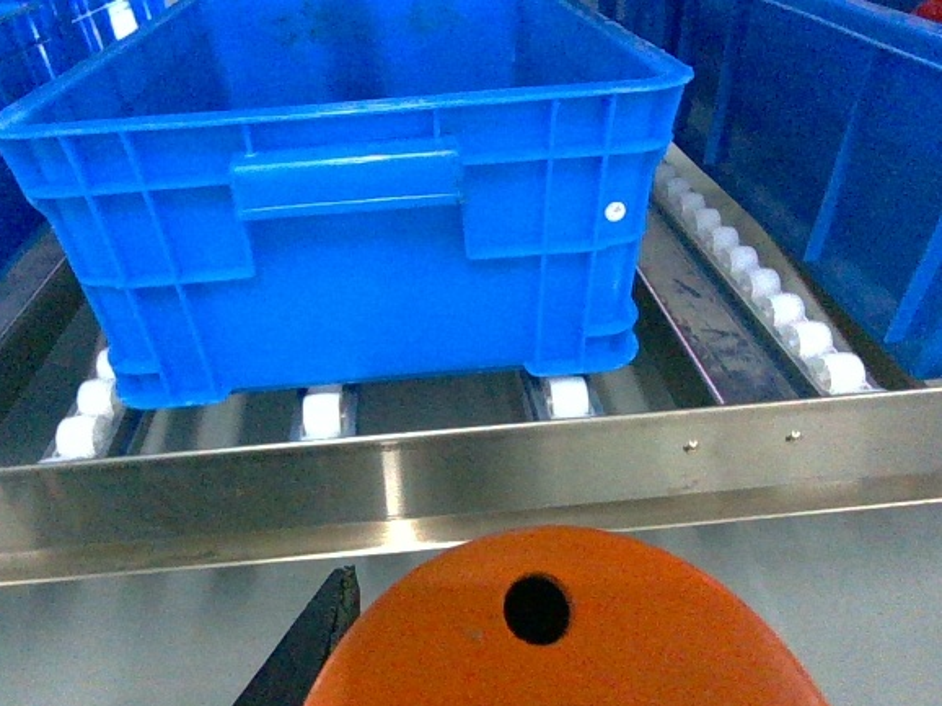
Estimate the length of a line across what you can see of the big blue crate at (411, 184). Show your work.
Real size ≈ 29.7 cm
Opposite edges: (46, 214), (656, 164)
Size in the image = √((656 - 46)² + (214 - 164)²) = 612 px
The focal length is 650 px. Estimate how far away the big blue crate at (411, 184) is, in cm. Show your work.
Depth = focal length × real size / size in the image = 650 × 29.7 / 612 = 31.5 cm
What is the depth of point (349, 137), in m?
0.294
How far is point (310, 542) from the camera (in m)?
0.371
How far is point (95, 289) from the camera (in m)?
0.343
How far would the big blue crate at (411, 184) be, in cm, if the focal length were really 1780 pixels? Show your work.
Depth = focal length × real size / size in the image = 1780 × 29.7 / 612 = 86.4 cm
